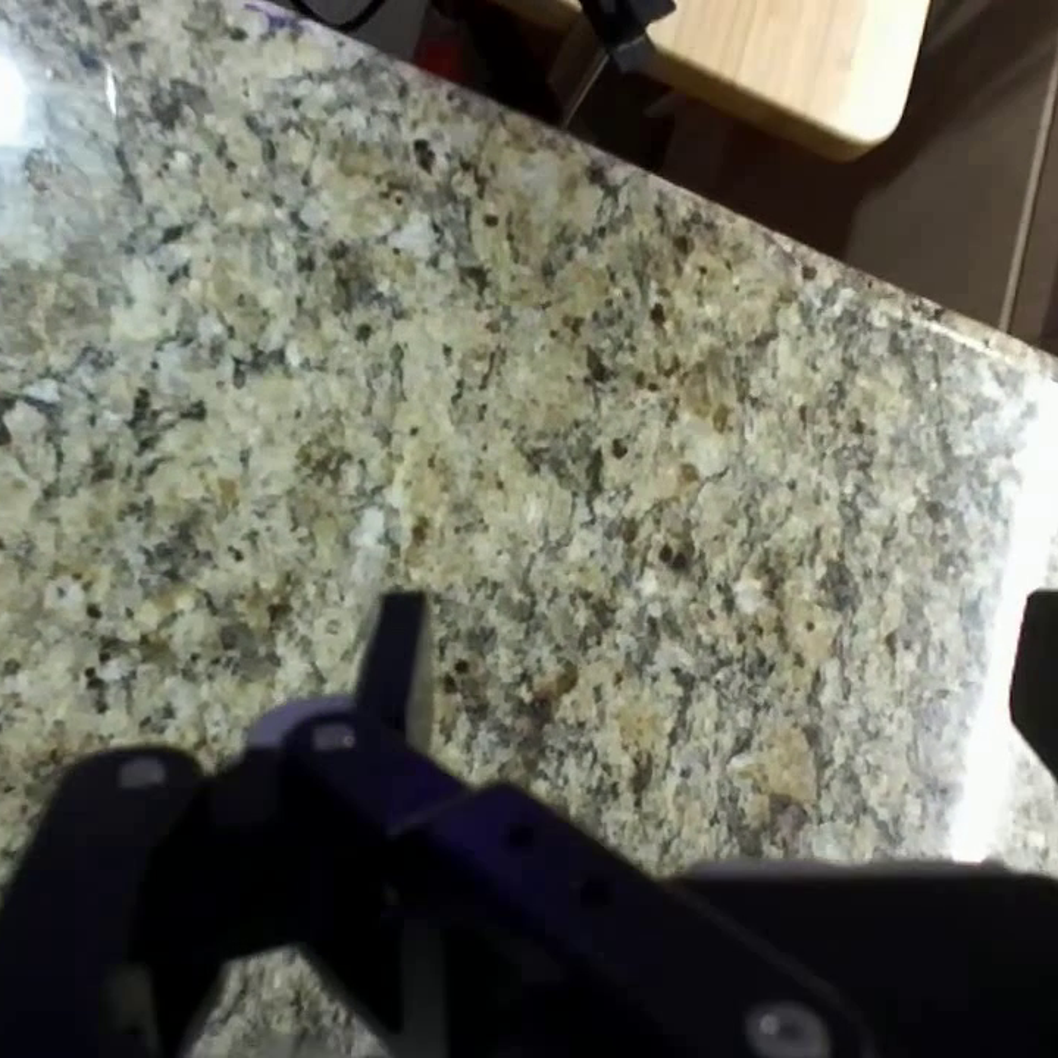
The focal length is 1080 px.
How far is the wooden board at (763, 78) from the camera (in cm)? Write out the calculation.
Physical size ≈ 10.4 cm
Edges: (657, 78), (910, 78)
Size in the image = 910 - 657 = 253 px
Distance = focal length × physical size / size in the image = 1080 × 10.4 / 253 = 44.4 cm
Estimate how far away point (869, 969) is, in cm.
8.5
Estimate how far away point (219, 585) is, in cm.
27.5
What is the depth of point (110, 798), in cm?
10.3
